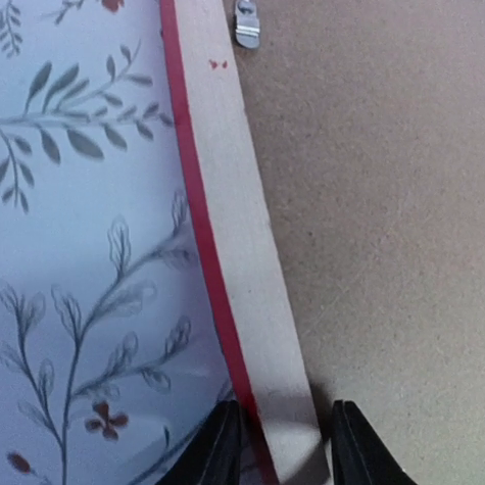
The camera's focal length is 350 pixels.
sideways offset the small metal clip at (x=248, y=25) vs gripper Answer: Left by 1.4 cm
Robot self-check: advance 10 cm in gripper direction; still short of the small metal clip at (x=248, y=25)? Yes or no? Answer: No
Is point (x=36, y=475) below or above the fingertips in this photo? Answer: Below
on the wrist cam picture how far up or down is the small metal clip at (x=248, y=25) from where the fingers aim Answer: Up by 11.1 cm
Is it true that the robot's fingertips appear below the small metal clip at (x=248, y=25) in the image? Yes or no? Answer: Yes
